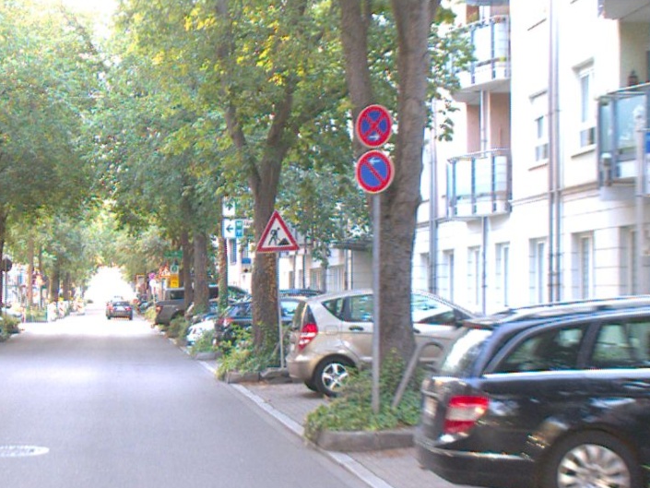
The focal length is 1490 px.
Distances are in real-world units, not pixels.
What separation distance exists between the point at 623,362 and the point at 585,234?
63.7ft

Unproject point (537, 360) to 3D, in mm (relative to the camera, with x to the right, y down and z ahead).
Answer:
(1439, 763, 10407)

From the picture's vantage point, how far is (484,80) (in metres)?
35.5

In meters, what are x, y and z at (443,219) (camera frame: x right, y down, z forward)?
(3.15, -0.64, 40.96)

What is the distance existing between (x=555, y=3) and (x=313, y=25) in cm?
631

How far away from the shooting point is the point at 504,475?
10.4m

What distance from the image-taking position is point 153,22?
24.5 metres

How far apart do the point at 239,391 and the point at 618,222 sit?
7966 mm

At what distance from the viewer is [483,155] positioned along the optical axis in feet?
114

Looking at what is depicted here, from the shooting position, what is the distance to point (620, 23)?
26994mm

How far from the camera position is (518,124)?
33.7m

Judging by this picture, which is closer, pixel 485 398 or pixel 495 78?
pixel 485 398

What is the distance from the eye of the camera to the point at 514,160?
3387 centimetres

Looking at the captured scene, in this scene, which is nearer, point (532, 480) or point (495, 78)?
point (532, 480)

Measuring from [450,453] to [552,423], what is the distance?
726 millimetres

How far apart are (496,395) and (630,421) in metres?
0.94

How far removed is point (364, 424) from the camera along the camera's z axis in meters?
15.1

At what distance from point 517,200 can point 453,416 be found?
23369mm

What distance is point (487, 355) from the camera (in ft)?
34.4

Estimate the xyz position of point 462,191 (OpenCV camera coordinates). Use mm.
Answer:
(3186, -1161, 35496)
